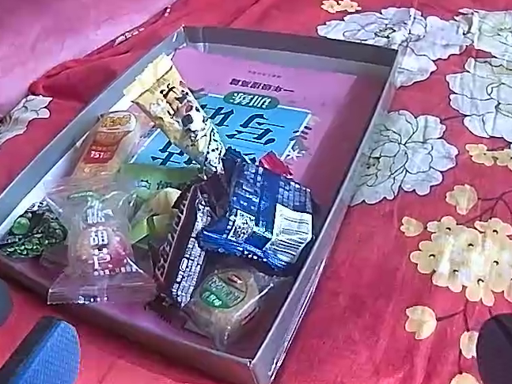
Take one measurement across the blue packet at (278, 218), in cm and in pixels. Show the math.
Physical size: about 5.0 cm
Edge pixels: (226, 202), (313, 230)
Size in pixels = sqrt((313 - 226)^2 + (230 - 202)^2) = 91 px
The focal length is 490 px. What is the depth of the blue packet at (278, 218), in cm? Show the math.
Distance = focal length * physical size / size in pixels = 490 * 5.0 / 91 = 26.9 cm
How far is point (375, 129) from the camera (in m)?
0.351
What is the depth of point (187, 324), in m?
0.245
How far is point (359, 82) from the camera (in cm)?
41.4
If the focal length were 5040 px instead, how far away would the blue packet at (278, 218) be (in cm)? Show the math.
Distance = focal length * physical size / size in pixels = 5040 * 5.0 / 91 = 276.9 cm
